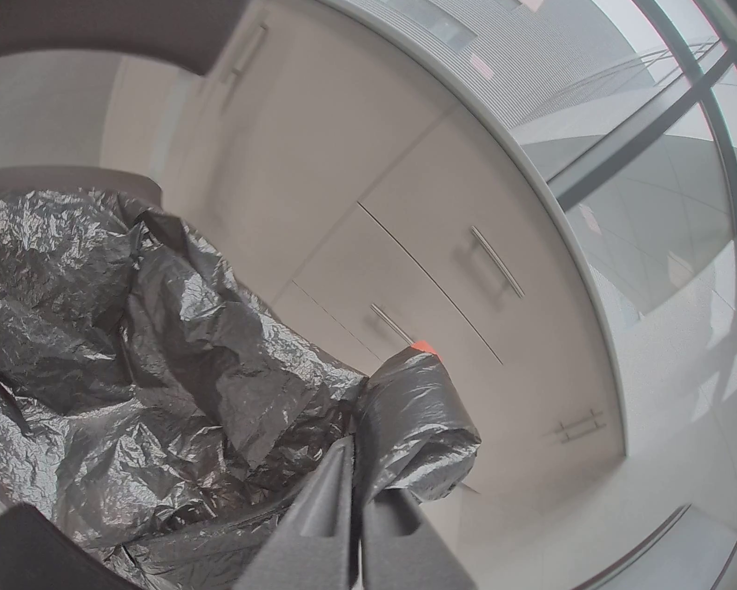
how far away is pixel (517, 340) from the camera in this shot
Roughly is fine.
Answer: About 44 centimeters.
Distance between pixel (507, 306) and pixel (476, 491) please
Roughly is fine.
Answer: About 101 centimeters.
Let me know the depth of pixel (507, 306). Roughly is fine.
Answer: About 41 centimeters.
